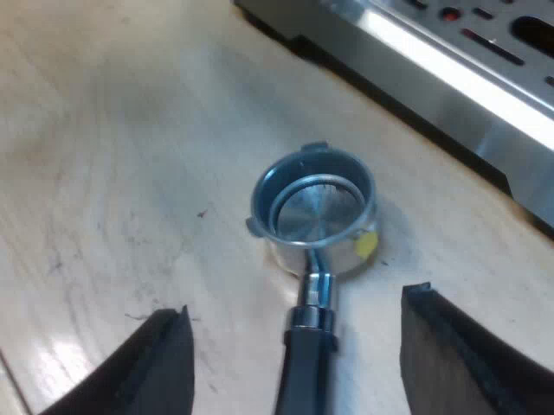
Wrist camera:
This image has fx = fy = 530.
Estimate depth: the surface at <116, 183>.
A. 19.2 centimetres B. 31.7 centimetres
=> B. 31.7 centimetres
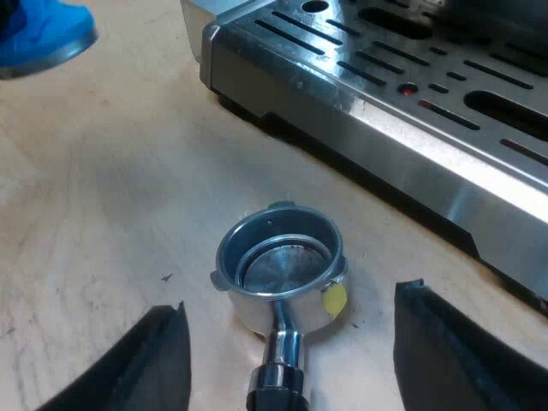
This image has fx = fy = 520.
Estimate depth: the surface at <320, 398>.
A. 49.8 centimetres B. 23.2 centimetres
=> B. 23.2 centimetres
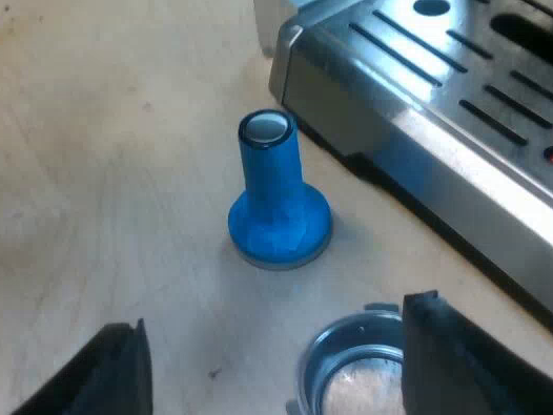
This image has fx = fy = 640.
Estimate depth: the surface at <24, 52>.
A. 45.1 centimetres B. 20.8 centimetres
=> A. 45.1 centimetres
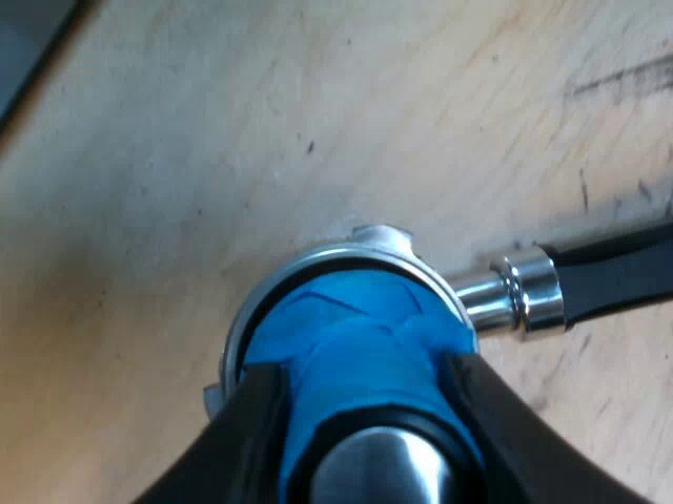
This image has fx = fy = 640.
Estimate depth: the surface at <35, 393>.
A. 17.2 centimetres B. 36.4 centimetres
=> A. 17.2 centimetres
